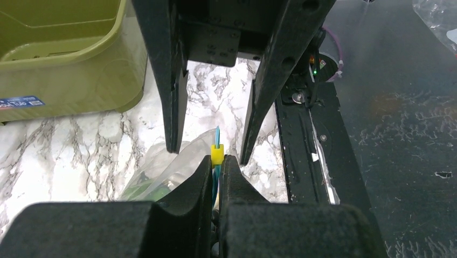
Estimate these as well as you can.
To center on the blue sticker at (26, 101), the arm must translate left.
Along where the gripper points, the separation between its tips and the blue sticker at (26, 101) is 8.7 in.
